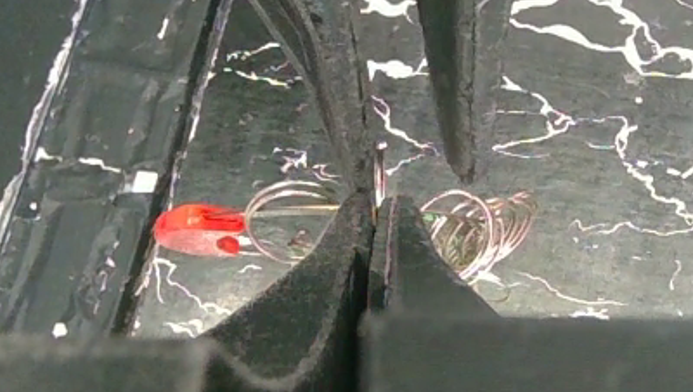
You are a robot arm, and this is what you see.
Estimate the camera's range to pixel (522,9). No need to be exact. 36 centimetres
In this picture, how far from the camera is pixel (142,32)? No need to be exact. 38 centimetres
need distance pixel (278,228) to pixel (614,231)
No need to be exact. 15 centimetres
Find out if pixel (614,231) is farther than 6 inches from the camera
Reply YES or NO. YES
